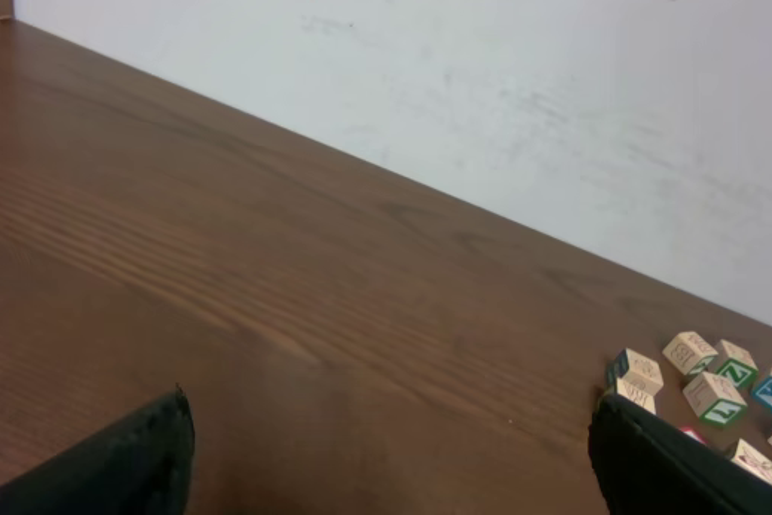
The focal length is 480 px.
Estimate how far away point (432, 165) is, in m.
0.600
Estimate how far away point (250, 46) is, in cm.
56.8
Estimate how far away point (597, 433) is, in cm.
9.3
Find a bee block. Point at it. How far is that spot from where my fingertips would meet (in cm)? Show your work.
Where the fingertips would meet: pixel (388, 419), depth ≈ 9.5 cm
Bee block: pixel (711, 395), depth ≈ 40.8 cm
Forward = object depth - fingertip depth = 40.8 - 9.5 = 31.3 cm
Right of the fingertips ≈ 27.3 cm
Down from the fingertips ≈ 9.2 cm
Total distance = √(forward² + right² + down²) = √(31.3² + 27.3² + 9.2²) = 42.5 cm
